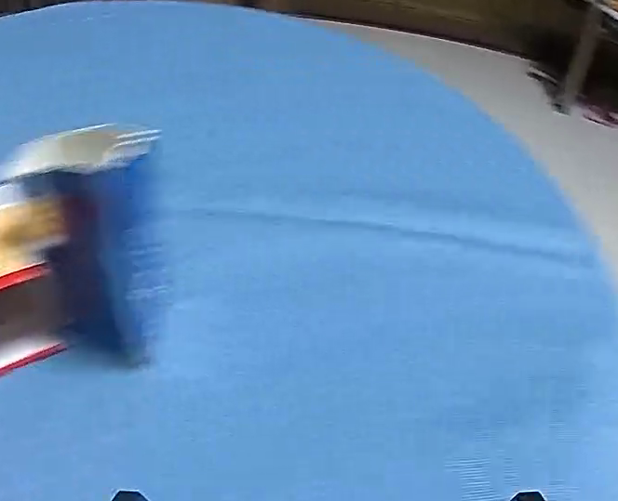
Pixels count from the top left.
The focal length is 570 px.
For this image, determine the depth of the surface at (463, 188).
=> ~378 millimeters.
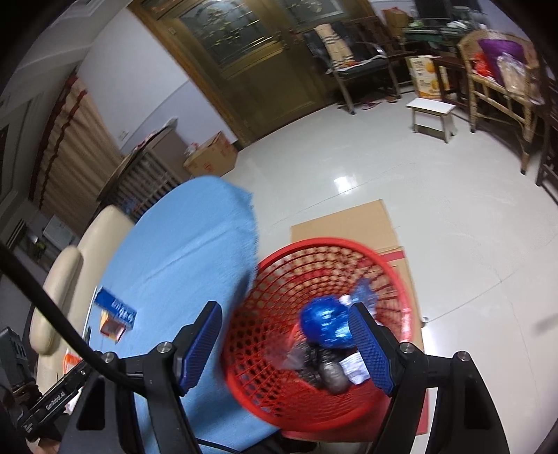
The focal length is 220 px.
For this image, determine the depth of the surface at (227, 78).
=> ~1793 millimeters.
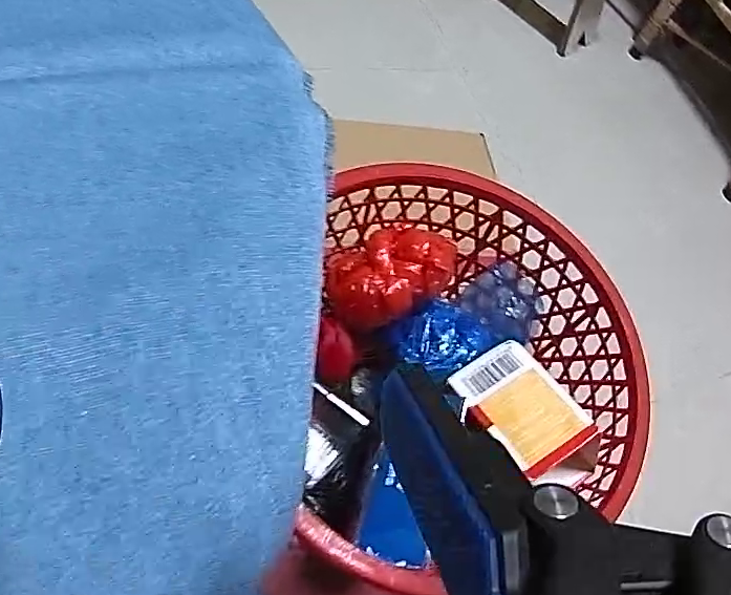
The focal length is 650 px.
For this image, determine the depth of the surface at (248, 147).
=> ~289 millimeters.
